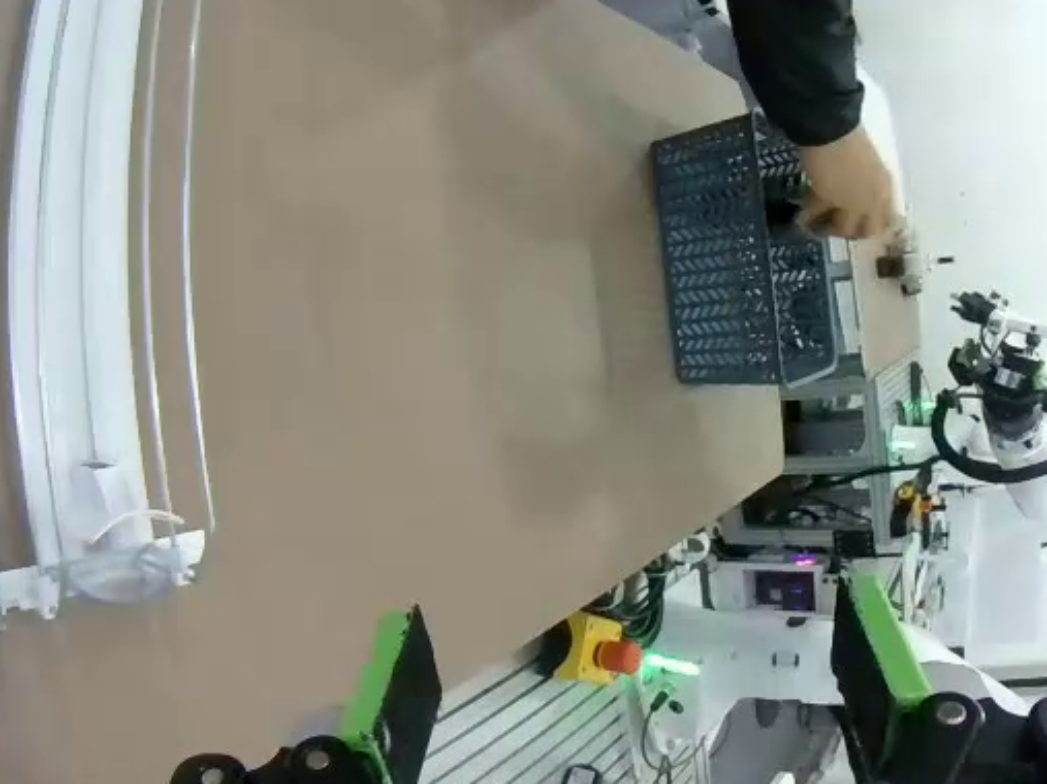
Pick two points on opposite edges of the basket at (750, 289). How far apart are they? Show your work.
Physical size ≈ 27.8 cm
Edge pixels: (729, 121), (761, 383)
Size in the image = √((761 - 729)² + (383 - 121)²) = 264 px
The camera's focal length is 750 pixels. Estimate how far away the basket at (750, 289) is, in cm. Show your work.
Distance from the camera = focal length × physical size / size in the image = 750 × 27.8 / 264 = 79.0 cm
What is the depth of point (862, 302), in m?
2.559
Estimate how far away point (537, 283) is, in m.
0.624
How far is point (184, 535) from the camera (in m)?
0.344
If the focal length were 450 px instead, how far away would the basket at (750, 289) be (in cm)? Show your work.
Distance from the camera = focal length × physical size / size in the image = 450 × 27.8 / 264 = 47.4 cm
